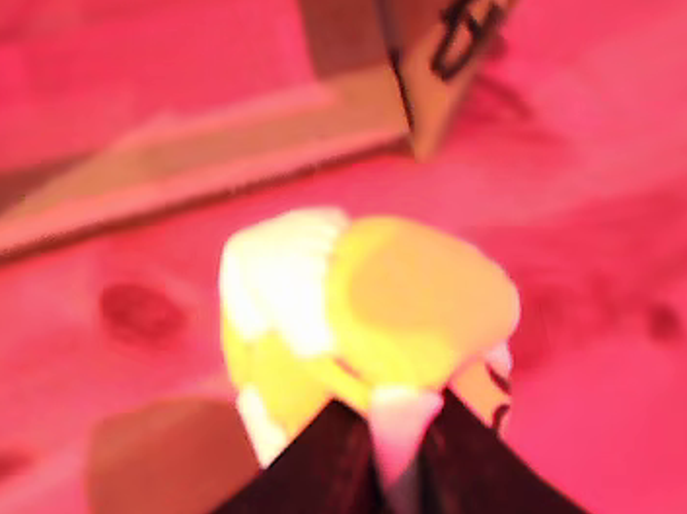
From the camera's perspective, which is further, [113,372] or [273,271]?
[113,372]

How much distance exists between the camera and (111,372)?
22.4 cm

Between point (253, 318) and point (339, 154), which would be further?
point (339, 154)

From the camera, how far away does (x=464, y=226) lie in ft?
0.867

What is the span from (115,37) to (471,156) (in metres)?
0.115

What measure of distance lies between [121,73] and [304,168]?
2.25 inches

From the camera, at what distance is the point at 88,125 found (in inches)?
9.01

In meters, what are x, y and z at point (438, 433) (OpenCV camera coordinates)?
(0.011, 0.021, 0.107)

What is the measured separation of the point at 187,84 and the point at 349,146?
50mm

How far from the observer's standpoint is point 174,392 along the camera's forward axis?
8.84 inches

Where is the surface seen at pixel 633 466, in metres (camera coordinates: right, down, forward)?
(0.078, 0.056, 0.239)

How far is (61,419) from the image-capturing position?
21.6 cm

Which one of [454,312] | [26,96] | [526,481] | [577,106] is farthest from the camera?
[577,106]

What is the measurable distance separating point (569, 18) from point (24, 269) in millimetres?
206

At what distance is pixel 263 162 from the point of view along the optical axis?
0.810ft

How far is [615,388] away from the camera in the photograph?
0.816 feet

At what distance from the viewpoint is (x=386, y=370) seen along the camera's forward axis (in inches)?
4.25

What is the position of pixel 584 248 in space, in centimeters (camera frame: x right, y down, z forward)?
(7.4, -0.3, 26.9)

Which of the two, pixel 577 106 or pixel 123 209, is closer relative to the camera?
pixel 123 209

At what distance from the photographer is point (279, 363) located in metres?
0.119

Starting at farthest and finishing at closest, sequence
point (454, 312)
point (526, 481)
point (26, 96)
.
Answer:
point (26, 96) → point (454, 312) → point (526, 481)

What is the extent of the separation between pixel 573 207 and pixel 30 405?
6.59 inches
